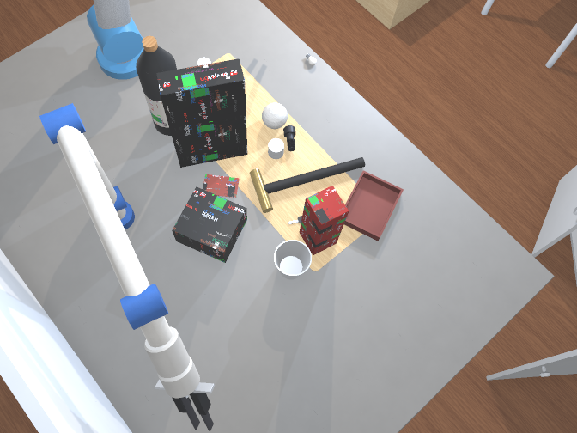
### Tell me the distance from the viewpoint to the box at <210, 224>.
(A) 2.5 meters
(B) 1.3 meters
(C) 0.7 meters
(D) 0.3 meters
B

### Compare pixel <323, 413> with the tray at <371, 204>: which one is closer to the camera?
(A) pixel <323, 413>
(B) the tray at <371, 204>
A

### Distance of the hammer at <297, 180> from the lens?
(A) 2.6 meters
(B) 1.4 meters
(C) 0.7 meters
B

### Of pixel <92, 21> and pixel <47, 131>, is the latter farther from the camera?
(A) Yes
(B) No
B

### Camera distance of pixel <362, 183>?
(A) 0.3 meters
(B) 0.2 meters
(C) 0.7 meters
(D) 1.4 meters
D

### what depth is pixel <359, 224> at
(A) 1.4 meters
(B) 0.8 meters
A

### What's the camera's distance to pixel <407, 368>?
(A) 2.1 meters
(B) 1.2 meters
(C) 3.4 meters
B

